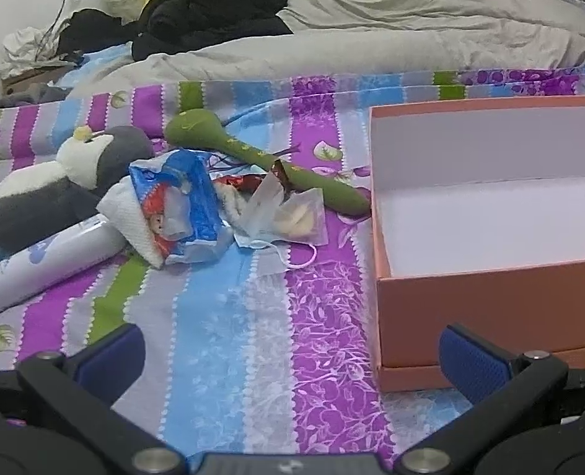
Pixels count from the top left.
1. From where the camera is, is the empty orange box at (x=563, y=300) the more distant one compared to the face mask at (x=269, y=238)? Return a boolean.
False
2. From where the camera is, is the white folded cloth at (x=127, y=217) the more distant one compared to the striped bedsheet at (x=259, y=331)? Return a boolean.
True
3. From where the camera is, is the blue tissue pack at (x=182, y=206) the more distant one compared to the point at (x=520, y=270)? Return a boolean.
True
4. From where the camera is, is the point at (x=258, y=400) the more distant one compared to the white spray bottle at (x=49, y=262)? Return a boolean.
False
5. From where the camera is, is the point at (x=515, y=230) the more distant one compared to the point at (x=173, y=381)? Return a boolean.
True
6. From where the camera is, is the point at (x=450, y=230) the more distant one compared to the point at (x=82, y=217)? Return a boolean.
False
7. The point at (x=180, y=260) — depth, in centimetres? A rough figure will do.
52 cm
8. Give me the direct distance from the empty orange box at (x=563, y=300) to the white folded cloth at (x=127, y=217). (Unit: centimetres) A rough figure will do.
48 cm
